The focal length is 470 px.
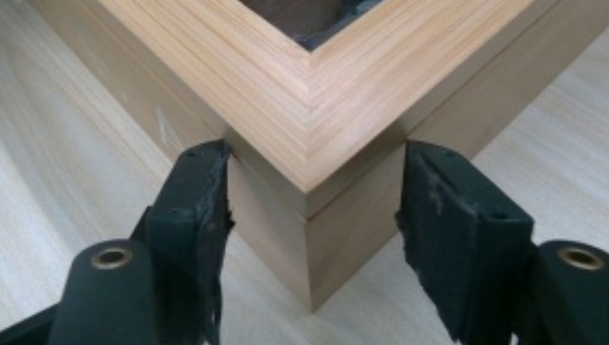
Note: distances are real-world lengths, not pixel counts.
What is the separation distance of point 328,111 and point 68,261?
0.128 m

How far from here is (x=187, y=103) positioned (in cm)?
9.0

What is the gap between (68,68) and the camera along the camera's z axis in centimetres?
21.7

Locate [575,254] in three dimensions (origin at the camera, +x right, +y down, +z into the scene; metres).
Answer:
(0.038, 0.012, 0.070)

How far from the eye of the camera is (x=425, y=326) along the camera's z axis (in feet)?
0.511

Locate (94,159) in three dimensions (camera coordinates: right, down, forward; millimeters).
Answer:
(-88, -5, 191)

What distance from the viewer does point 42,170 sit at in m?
0.189

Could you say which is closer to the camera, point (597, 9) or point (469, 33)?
point (469, 33)

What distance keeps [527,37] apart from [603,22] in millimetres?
126

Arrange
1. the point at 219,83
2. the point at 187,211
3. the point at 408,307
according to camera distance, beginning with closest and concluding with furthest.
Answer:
the point at 187,211 → the point at 219,83 → the point at 408,307

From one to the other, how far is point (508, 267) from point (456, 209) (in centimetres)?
1.1

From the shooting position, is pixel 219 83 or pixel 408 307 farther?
pixel 408 307

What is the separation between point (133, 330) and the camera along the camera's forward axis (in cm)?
5.3

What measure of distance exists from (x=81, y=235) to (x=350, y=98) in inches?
5.09

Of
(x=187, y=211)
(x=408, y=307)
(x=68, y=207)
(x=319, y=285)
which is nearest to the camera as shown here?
(x=187, y=211)

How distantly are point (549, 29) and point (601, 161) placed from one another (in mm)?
84

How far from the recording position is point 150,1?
104 mm

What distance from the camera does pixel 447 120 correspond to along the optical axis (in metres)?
0.101

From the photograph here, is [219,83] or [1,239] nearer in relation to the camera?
[219,83]

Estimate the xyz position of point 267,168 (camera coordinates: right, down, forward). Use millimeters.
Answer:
(-7, -1, 87)

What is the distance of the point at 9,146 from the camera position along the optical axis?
0.195 metres

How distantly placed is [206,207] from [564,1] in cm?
9.7

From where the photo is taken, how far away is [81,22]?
5.83 inches
